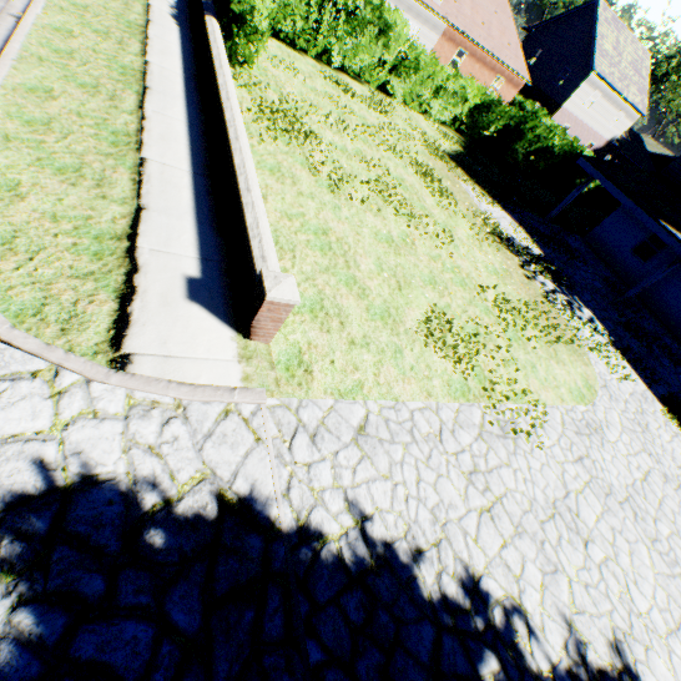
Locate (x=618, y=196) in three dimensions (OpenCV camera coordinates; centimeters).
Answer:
(1066, -558, 1547)

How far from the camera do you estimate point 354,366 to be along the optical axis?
6.09m

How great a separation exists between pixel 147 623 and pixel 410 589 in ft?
8.64

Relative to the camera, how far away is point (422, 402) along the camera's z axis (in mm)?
6385

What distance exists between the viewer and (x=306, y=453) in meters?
4.74

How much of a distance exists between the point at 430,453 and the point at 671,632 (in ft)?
14.3

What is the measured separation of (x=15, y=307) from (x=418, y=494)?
5.01m

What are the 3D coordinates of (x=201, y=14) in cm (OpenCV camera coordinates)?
(-403, -943, 1095)

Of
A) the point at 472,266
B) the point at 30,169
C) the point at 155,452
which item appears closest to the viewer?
the point at 155,452

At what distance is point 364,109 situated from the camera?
50.6 feet

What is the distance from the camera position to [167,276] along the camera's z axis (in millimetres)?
5115

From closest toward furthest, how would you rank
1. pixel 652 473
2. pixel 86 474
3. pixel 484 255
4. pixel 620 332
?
pixel 86 474 < pixel 652 473 < pixel 484 255 < pixel 620 332

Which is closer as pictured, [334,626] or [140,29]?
[334,626]

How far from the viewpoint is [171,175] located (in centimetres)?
645

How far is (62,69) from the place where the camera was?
6.68 meters

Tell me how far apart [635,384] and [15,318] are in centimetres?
1397

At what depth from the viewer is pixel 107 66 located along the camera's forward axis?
7480mm

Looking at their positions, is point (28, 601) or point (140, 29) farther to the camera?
point (140, 29)

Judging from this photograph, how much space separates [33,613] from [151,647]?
0.86 metres

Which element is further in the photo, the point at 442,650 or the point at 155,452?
the point at 442,650

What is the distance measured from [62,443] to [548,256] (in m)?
16.4

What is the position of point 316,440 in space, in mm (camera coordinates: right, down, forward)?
(-305, 1212, 4921)

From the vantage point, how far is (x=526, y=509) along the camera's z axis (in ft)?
20.1
